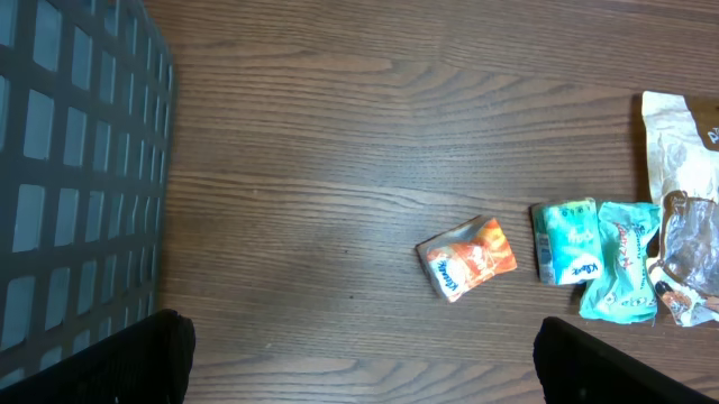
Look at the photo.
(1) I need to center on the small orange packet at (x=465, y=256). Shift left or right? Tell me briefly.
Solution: The small orange packet at (x=465, y=256) is positioned to the gripper's right.
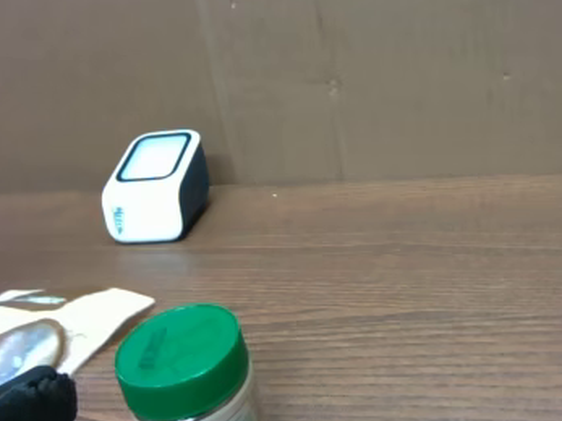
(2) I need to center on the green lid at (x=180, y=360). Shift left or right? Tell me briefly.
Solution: The green lid at (x=180, y=360) is positioned to the gripper's left.
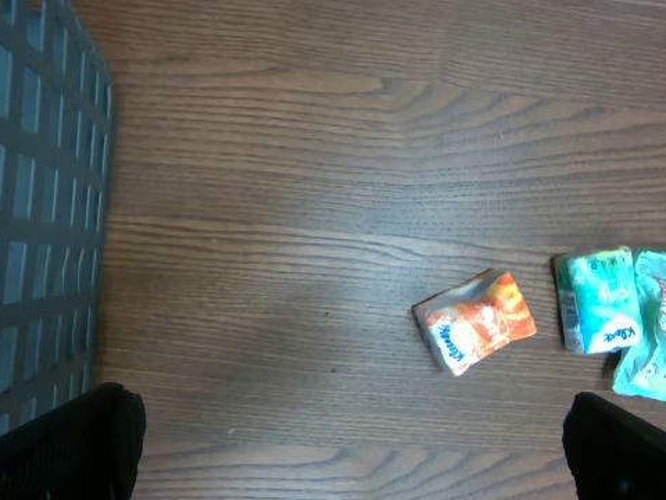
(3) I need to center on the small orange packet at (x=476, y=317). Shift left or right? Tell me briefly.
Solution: The small orange packet at (x=476, y=317) is positioned to the gripper's right.
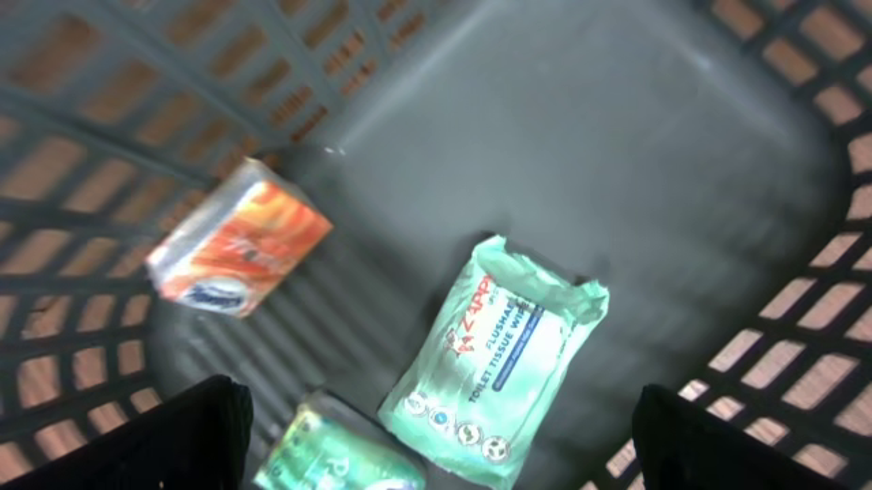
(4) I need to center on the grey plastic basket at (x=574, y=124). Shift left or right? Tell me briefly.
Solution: The grey plastic basket at (x=574, y=124) is positioned to the gripper's right.
